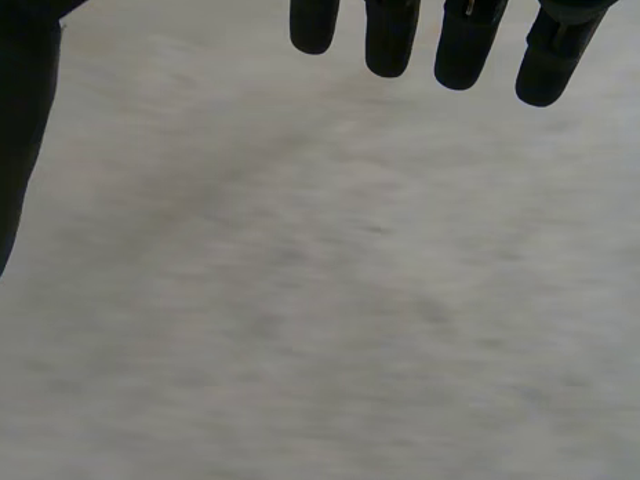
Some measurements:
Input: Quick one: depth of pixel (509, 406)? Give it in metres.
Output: 0.614 m
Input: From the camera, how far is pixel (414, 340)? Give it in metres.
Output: 0.630 m
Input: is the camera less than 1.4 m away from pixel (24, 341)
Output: yes
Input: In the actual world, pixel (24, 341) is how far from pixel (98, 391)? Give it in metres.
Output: 0.106 m
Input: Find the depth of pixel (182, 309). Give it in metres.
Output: 0.621 m
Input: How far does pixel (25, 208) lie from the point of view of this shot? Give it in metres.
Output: 0.647 m
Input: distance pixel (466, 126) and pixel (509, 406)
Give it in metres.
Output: 0.355 m
